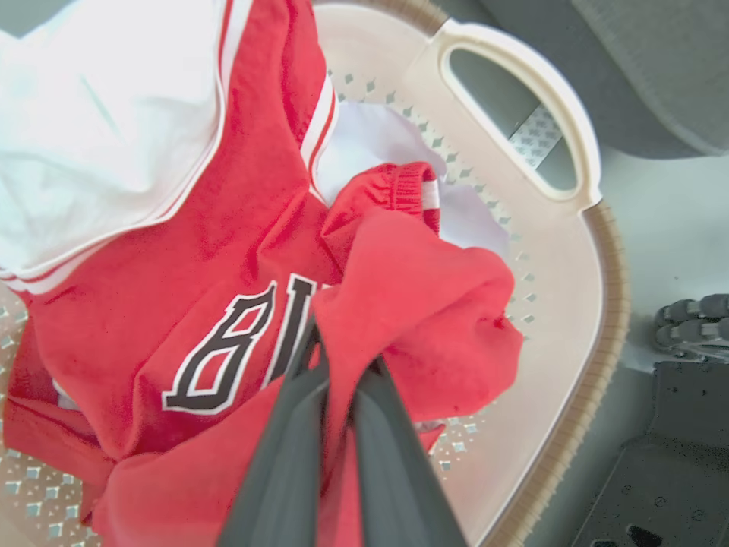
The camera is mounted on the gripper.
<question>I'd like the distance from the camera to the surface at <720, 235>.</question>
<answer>47.1 cm</answer>
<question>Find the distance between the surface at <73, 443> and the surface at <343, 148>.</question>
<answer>21.1 cm</answer>
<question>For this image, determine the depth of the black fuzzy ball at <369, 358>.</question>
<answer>Black fuzzy ball not found</answer>
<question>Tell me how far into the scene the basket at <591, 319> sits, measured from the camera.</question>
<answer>18.4 cm</answer>
